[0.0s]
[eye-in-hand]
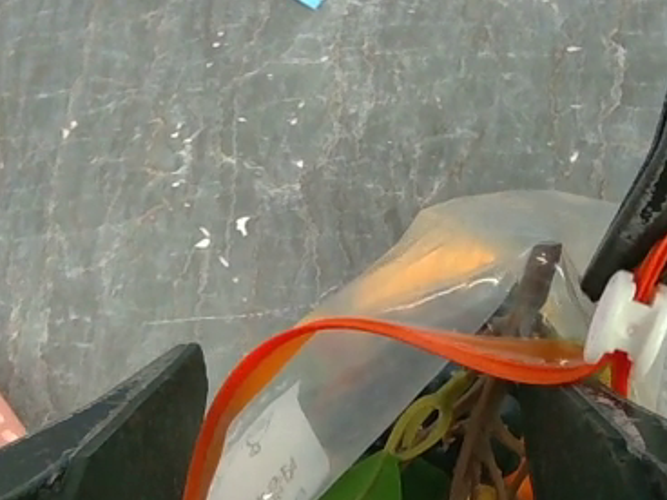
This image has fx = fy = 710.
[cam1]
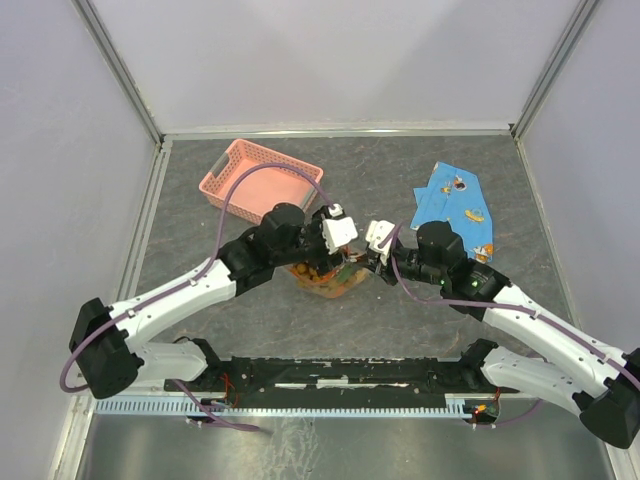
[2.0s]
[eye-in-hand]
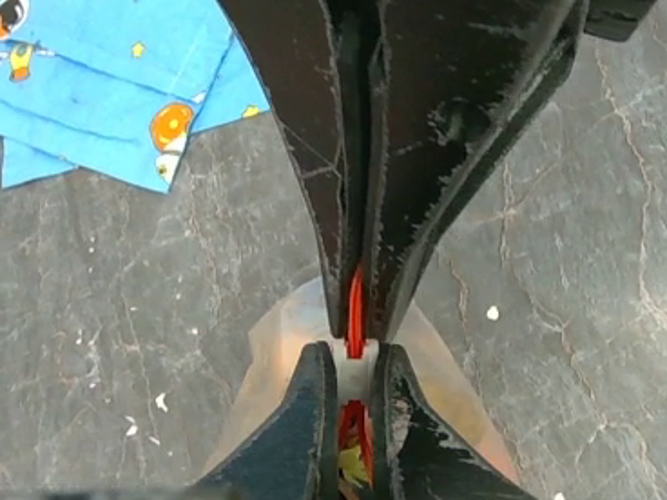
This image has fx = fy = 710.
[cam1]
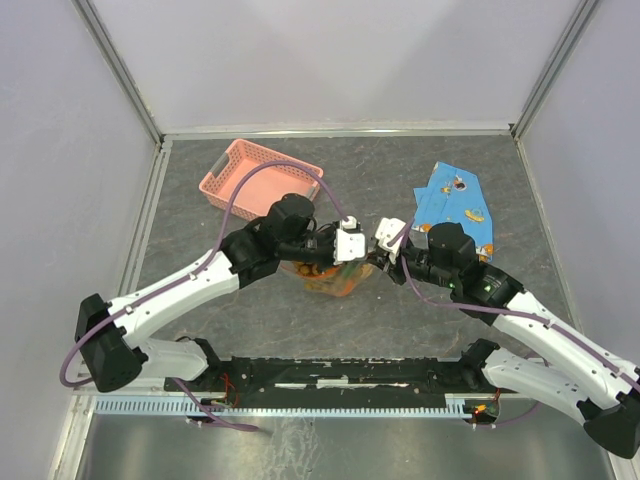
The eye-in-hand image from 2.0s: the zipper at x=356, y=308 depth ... 14 cm.
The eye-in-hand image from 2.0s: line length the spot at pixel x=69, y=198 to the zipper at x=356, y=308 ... 40 cm.
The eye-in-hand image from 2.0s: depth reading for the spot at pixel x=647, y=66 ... 38 cm.
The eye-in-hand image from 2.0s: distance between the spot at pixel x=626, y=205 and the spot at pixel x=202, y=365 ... 26 cm.
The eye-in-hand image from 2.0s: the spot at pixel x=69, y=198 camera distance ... 49 cm.
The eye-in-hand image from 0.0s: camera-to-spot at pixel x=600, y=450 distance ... 9 cm.
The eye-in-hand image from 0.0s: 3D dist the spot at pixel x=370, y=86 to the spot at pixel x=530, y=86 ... 9 cm.
